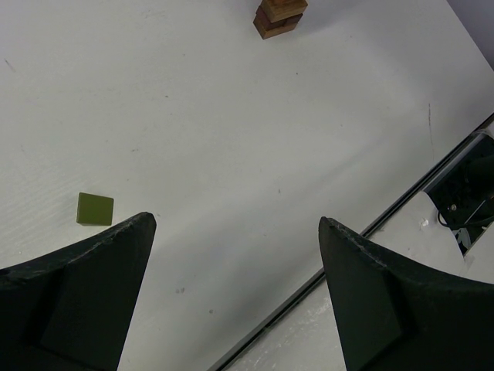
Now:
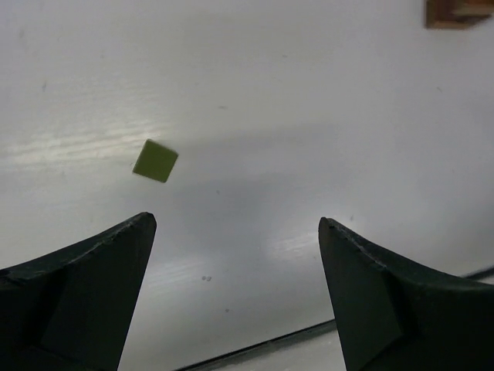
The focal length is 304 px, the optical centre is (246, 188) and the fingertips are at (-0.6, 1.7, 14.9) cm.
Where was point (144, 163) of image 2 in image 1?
[84, 212]
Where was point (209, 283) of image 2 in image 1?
[184, 294]
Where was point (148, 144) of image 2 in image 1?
[81, 195]
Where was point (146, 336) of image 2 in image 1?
[146, 361]
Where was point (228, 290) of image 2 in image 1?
[204, 293]
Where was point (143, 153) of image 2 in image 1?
[80, 204]
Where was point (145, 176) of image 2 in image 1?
[90, 224]
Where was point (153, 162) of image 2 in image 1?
[93, 210]
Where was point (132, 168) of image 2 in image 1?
[75, 220]
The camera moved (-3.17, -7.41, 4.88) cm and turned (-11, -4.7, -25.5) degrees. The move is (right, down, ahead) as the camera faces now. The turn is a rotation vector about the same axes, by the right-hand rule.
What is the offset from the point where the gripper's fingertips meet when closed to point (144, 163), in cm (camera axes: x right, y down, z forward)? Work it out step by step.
Same point in image 1: (84, 212)
Lens distortion: small
With the camera's turn undone = (84, 212) rotated by (11, 4.7, 25.5) degrees = (129, 90)
Shift in y = 90 - 163 = -73 px
Pixels from centre = 90 - 188 = -98 px
Depth = (focal length × move down - pixels from centre × move ahead) / shift = (304 × (-7.41) - (-98) × 4.88) / (-73) = (-2252.64 - (-478.24)) / (-73) = -1774.4 / (-73) = 24.3 cm
Right of the camera = (x - centre x) × depth / focal length = (144 - 246) × 24.3 / 304 = -8.2 cm
Down from the camera = (y - centre y) × depth / focal length = (163 - 188) × 24.3 / 304 = -2.0 cm
From the fingertips = (right, down, depth) - fingertips = (-8.2, -2.0, 24.3) - (-0.6, 1.7, 14.9) = (-7.6, -3.7, 9.4) cm
Is that point where the fingertips would close? no
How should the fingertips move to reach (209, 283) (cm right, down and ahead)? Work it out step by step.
Same point in image 1: (184, 294)
Lens distortion: small
With the camera's turn undone = (184, 294) rotated by (11, 4.7, 25.5) degrees = (186, 203)
Shift in y = 203 - 283 = -80 px
Pixels from centre = 203 - 188 = 15 px
Depth = (focal length × move down - pixels from centre × move ahead) / shift = (304 × (-7.41) - 15 × 4.88) / (-80) = (-2252.64 - 73.2) / (-80) = -2325.84 / (-80) = 29.1 cm
Right of the camera = (x - centre x) × depth / focal length = (209 - 246) × 29.1 / 304 = -3.5 cm
Down from the camera = (y - centre y) × depth / focal length = (283 - 188) × 29.1 / 304 = 9.1 cm
From the fingertips = (right, down, depth) - fingertips = (-3.5, 9.1, 29.1) - (-0.6, 1.7, 14.9) = (-2.9, 7.4, 14.2) cm
Is that point where the fingertips would close? no
